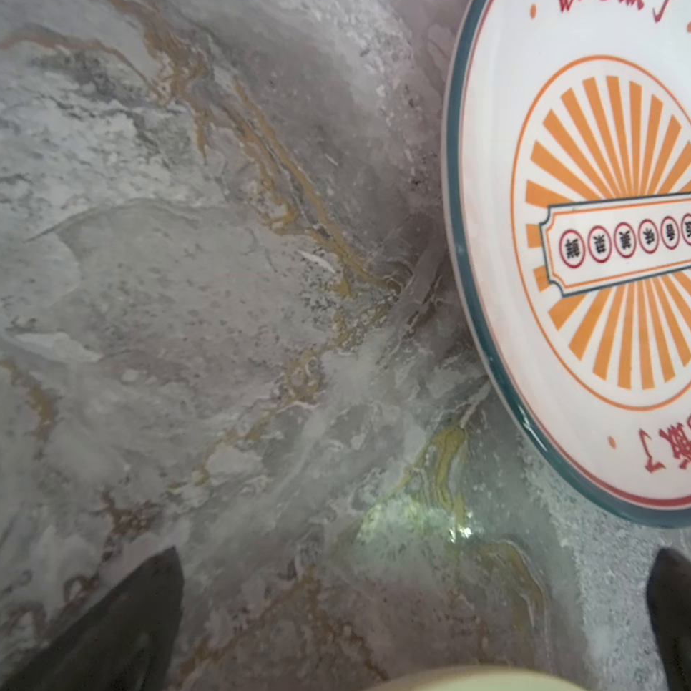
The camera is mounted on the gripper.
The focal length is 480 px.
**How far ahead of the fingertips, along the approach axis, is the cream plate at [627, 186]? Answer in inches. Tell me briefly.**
Something like 4.7 in.

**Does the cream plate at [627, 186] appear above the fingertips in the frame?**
Yes.

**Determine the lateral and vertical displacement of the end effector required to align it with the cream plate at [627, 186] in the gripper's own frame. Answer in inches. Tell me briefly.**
Approximately 3.2 in right and 1.7 in up.

